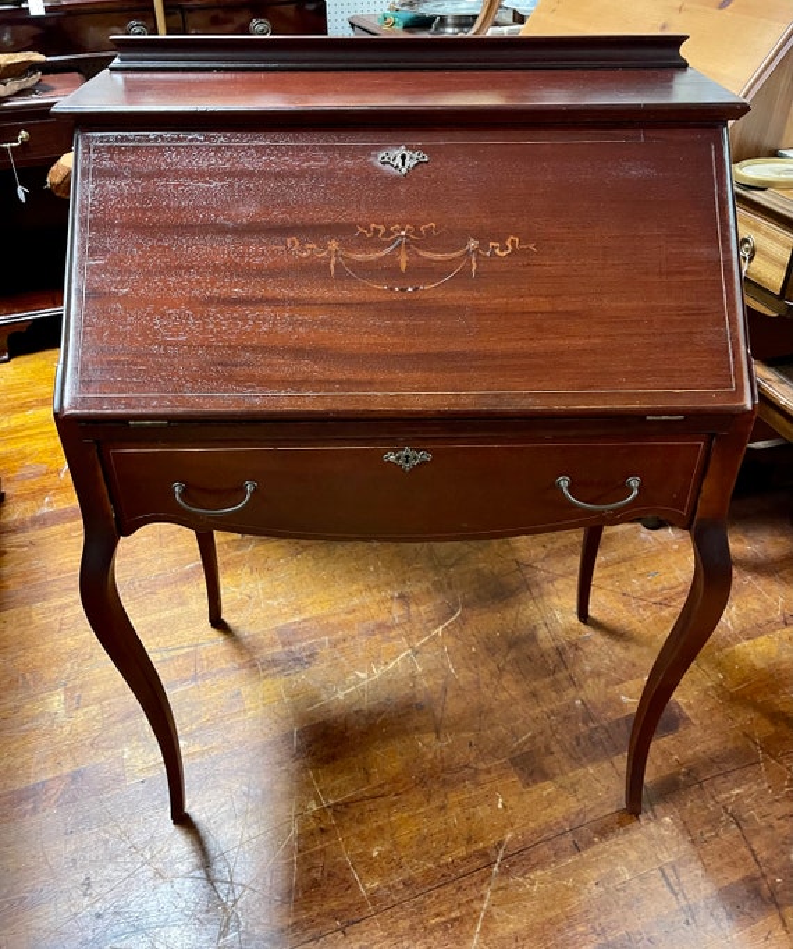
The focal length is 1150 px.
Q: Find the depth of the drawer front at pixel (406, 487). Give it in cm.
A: Maybe 129.0 centimetres.
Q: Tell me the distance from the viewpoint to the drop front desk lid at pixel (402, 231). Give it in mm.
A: Depth: 1270 millimetres.
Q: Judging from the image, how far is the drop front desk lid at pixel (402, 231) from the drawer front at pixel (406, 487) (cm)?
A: Roughly 28.3 centimetres in a straight line.
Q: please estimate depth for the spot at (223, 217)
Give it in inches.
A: The depth is 49.7 inches.
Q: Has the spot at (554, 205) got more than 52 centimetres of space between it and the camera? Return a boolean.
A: true
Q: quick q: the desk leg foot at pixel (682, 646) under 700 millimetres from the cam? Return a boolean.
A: false
